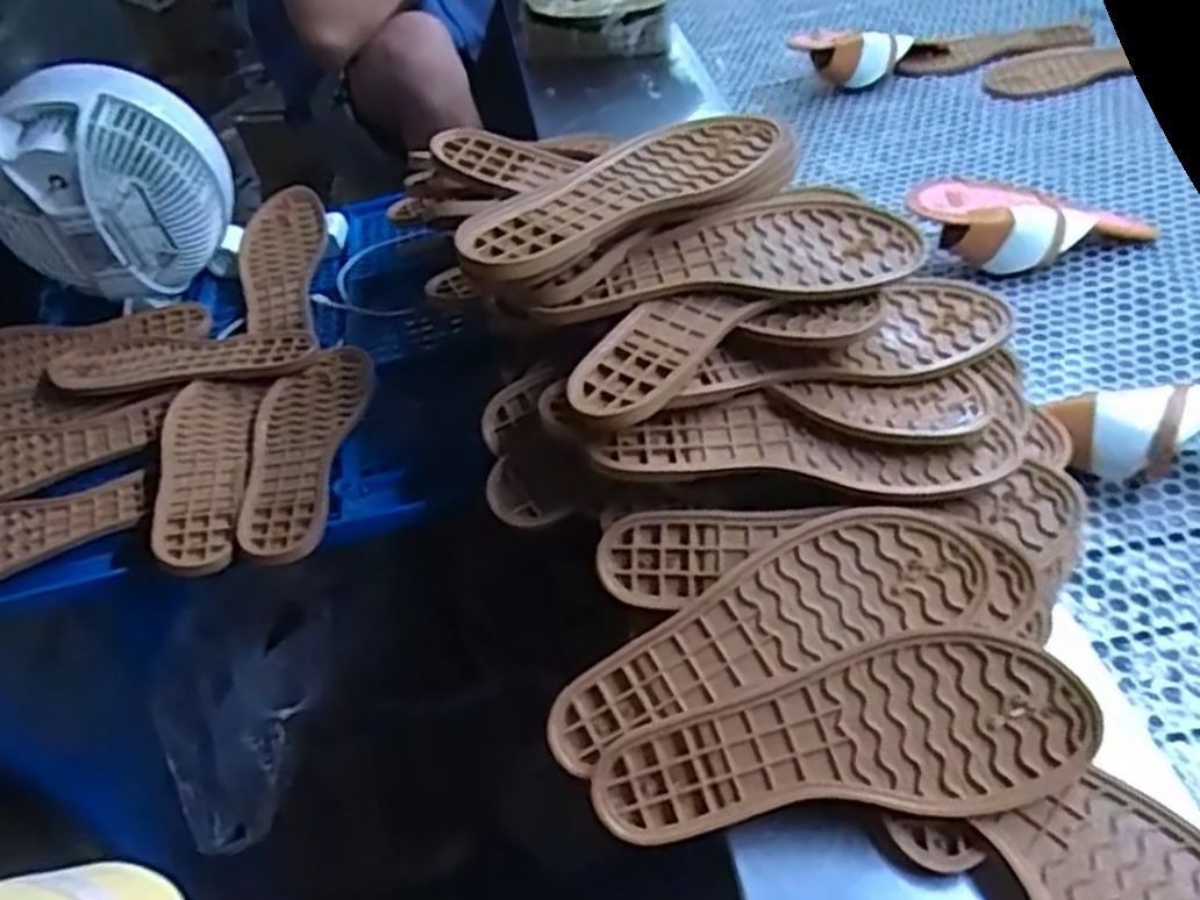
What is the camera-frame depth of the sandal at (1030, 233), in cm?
81.5
